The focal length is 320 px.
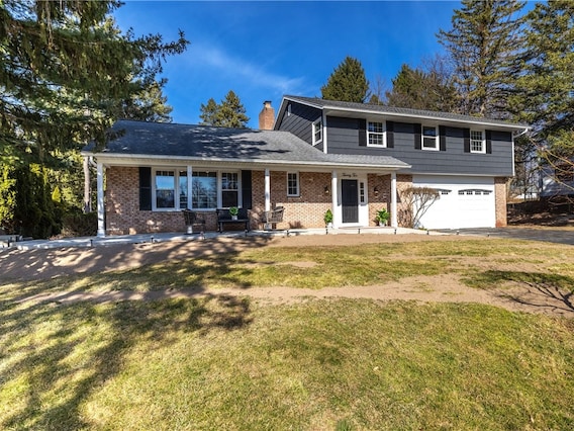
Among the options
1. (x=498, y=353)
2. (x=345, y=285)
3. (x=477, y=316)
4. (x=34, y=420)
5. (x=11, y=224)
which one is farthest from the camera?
(x=11, y=224)

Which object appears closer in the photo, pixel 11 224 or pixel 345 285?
pixel 345 285

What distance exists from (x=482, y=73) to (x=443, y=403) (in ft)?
93.5

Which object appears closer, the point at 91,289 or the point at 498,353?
the point at 498,353

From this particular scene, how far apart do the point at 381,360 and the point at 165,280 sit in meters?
4.08

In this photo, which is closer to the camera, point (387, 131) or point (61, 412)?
point (61, 412)

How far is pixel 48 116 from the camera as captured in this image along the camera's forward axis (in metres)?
8.40

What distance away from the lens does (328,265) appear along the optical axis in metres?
6.73

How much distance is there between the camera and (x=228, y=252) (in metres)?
8.33

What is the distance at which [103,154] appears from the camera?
33.3 ft

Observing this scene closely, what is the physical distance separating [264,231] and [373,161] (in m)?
5.85

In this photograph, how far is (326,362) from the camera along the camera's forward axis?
3.11 m

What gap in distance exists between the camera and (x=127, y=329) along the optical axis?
3790 mm

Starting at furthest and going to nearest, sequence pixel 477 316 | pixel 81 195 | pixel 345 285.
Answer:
pixel 81 195 > pixel 345 285 > pixel 477 316

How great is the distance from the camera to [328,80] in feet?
106

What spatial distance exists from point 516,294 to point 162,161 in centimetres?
1054

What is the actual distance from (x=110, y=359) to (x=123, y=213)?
30.3ft

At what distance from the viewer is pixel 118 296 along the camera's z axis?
4.96 m

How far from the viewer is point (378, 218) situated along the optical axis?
14377mm

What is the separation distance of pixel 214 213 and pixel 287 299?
27.7 ft

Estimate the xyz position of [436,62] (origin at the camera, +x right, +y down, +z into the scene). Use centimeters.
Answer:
(1390, -1425, 2954)

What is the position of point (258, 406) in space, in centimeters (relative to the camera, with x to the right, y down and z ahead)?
(-23, 153, 256)

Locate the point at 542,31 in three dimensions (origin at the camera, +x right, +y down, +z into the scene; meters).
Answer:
(15.64, -11.23, 19.35)
